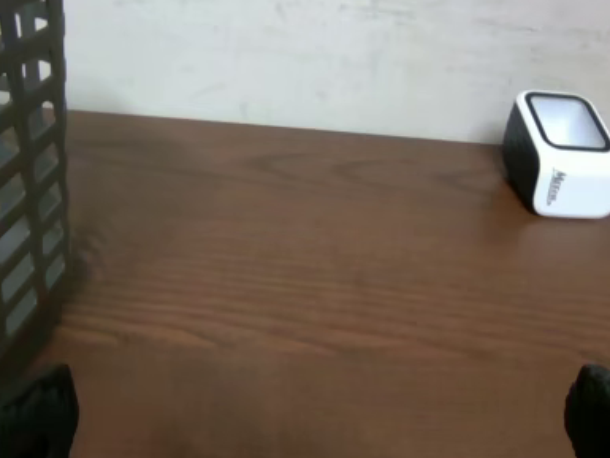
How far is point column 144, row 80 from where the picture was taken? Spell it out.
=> fifty-eight centimetres
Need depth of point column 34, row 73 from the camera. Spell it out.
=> twenty-four centimetres
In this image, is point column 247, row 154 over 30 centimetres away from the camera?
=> yes
